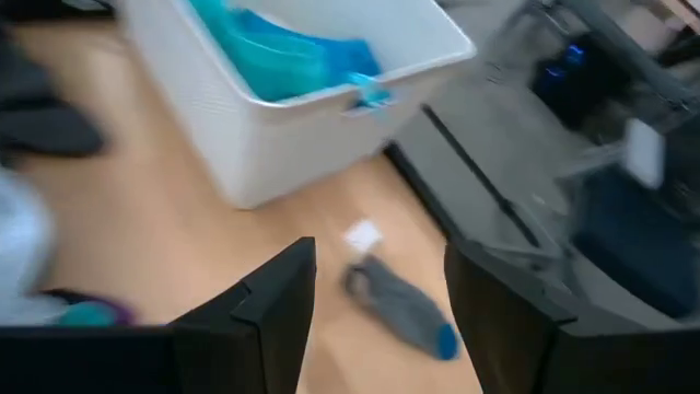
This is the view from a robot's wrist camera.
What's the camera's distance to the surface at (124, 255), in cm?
37.9 centimeters
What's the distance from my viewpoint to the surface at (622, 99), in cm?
249.7 centimeters
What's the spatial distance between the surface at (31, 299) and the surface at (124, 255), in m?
0.091 meters
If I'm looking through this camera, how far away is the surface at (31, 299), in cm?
29.5 centimeters
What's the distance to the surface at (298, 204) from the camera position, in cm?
48.8 centimeters
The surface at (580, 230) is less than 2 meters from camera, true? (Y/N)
Y
